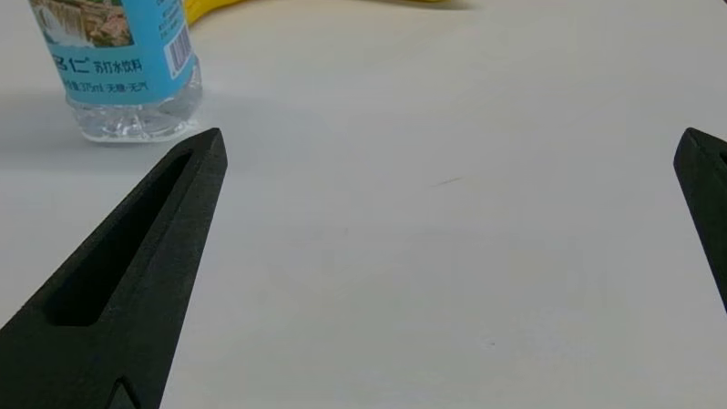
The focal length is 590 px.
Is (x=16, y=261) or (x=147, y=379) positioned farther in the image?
(x=16, y=261)

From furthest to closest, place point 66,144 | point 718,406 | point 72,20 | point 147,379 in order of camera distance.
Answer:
point 66,144
point 72,20
point 718,406
point 147,379

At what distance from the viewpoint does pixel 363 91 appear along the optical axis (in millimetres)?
359

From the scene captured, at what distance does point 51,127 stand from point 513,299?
26.8cm

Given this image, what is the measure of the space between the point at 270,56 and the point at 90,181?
14.2 cm

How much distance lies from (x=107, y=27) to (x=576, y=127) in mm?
253

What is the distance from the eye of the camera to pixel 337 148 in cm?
32.3

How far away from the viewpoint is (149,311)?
3.69 inches

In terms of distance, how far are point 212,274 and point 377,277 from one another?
73 mm

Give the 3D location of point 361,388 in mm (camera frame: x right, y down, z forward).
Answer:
(0, 70, 229)

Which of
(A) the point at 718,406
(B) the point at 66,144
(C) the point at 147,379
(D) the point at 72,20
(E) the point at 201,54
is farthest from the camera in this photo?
(E) the point at 201,54

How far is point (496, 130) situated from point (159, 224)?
0.861ft

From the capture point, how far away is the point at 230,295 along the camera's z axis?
0.259 m

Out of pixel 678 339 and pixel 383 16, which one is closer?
pixel 678 339

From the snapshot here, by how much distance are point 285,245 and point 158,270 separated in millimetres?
180

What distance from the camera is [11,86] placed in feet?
1.200

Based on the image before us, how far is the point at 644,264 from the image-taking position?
0.267 metres

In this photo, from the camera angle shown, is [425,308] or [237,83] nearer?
[425,308]

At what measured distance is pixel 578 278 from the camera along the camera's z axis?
0.860 ft

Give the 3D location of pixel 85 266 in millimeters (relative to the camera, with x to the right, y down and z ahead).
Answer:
(-42, 9, 92)

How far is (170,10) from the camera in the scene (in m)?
0.290

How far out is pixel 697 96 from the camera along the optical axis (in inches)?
14.11

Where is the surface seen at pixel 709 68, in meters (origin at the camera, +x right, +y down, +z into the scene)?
(0.235, -0.092, 0.382)
